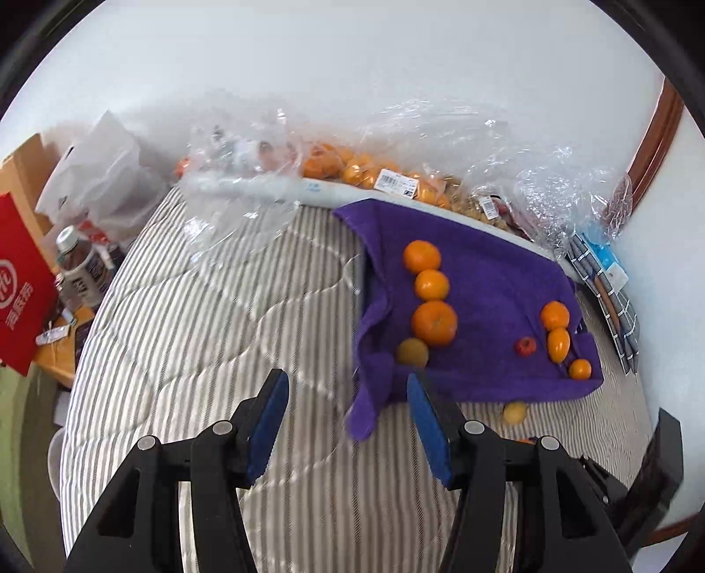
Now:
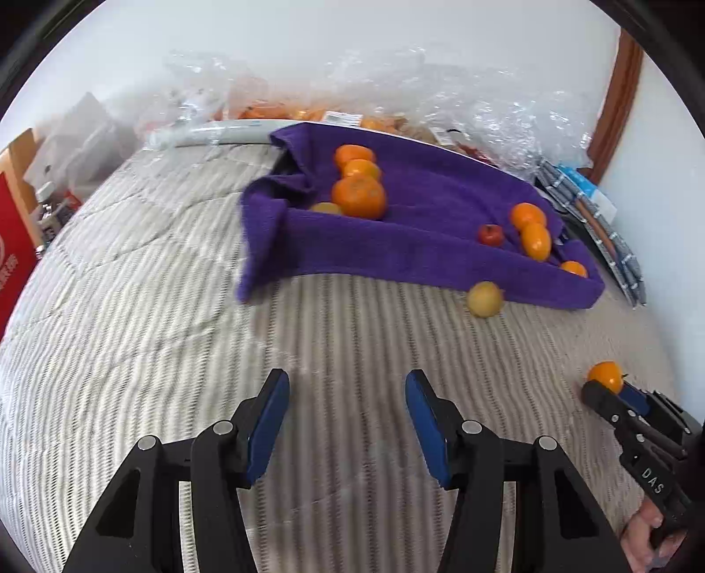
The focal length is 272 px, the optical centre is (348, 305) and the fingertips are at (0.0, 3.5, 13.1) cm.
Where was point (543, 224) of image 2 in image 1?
[566, 324]
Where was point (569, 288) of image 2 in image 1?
[576, 390]
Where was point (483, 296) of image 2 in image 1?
[514, 412]
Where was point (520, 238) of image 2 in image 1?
[547, 339]
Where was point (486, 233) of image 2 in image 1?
[522, 346]
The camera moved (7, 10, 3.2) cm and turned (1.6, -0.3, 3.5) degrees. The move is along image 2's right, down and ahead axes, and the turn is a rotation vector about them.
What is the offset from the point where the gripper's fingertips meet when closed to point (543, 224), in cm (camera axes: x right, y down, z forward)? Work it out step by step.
Match in image 1: (566, 324)
Lens distortion: too large to triangulate
Estimated depth ≈ 22.3 cm
Right of the camera ≈ 20.7 cm
Down from the camera ≈ -8.6 cm
From the fingertips = (right, down, depth) - fingertips = (20.7, -8.6, 22.3) - (0.0, 3.5, 13.1) = (20.7, -12.1, 9.2) cm
Between the fingers? no
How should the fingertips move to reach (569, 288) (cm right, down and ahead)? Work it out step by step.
Match in image 1: (576, 390)
Lens distortion: too large to triangulate
Estimated depth ≈ 17.7 cm
Right of the camera ≈ 19.3 cm
Down from the camera ≈ -1.5 cm
From the fingertips = (right, down, depth) - fingertips = (19.3, -1.5, 17.7) - (0.0, 3.5, 13.1) = (19.3, -5.0, 4.6) cm
Between the fingers? no
